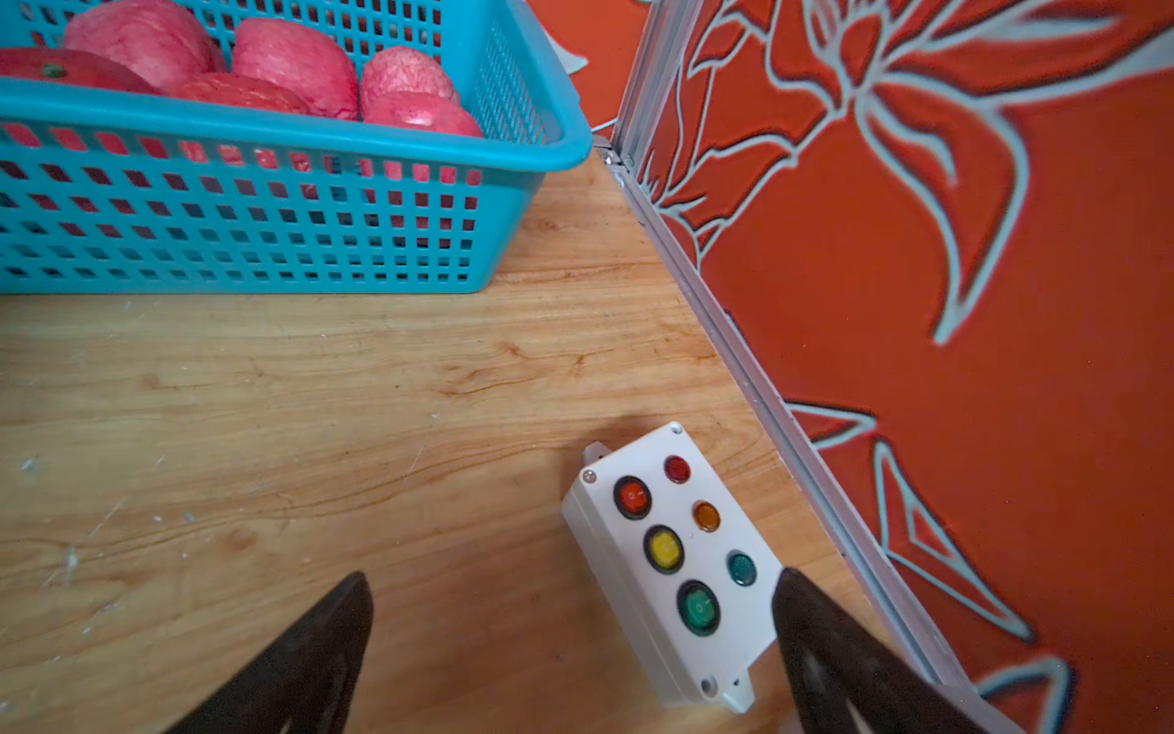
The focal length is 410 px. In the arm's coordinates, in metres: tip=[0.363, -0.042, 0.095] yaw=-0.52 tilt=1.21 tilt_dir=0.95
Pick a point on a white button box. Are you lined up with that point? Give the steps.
White button box: at (674, 559)
Where the gripper would land if lowered straight down: (522, 654)
Error right in the picture ≈ 0.050 m
Error up in the picture ≈ 0.026 m
Picture right, in the arm's axes = (cos(yaw), sin(yaw)) = (cos(-0.52), sin(-0.52)) = (0.868, -0.497)
Picture up, in the arm's axes = (-sin(yaw), cos(yaw)) = (0.497, 0.868)
Move = error right × picture right + error up × picture up = 0.050 × (0.868, -0.497) + 0.026 × (0.497, 0.868) = (0.056, -0.002) m
Goal = tip + move = (0.363, -0.042) + (0.056, -0.002) = (0.419, -0.044) m
Length of the move = √(0.056² + (-0.002)²) = 0.056 m
Lined up (within 0.02 m)? 0.056 ≥ 0.02, so no
